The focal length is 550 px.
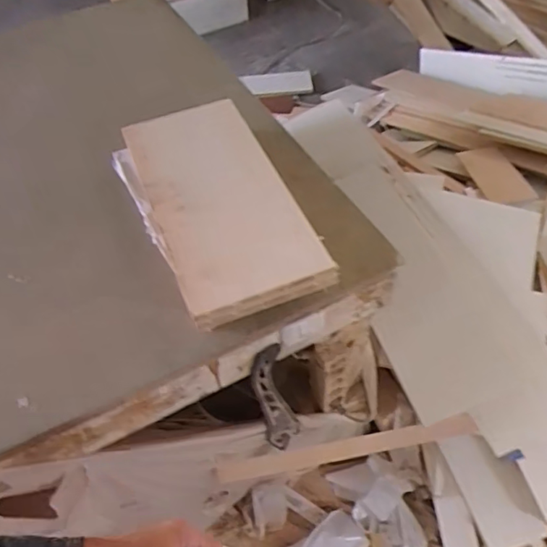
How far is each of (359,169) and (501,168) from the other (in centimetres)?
47.6

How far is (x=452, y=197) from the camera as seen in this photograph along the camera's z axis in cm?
146.0

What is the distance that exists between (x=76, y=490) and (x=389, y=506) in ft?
2.482

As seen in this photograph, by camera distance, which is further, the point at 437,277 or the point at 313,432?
the point at 437,277

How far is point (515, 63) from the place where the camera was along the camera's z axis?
1828mm

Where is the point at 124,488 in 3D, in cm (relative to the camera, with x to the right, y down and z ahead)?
(-26.0, 37.4, 95.4)

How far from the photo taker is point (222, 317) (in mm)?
787

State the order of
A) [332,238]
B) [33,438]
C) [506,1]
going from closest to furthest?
[33,438]
[332,238]
[506,1]

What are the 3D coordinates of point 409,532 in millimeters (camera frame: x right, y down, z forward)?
(320, 608, 1289)

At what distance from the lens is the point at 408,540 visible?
128.1 cm

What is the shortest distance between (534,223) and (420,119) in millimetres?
831

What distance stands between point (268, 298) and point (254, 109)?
0.533 metres

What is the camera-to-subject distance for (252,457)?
3.742 feet

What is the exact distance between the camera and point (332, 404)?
1.158 meters

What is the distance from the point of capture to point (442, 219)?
144.5 centimetres

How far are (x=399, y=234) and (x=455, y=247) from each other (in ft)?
0.492

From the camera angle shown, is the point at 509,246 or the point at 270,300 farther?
the point at 509,246

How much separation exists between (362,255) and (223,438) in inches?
16.85

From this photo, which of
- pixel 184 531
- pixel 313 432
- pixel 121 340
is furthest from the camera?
pixel 313 432

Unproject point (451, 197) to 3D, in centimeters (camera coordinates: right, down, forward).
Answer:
(47.3, -20.3, 146.1)

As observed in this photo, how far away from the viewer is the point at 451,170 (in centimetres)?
173.6

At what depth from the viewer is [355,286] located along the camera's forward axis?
886 mm

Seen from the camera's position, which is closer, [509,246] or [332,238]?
[332,238]
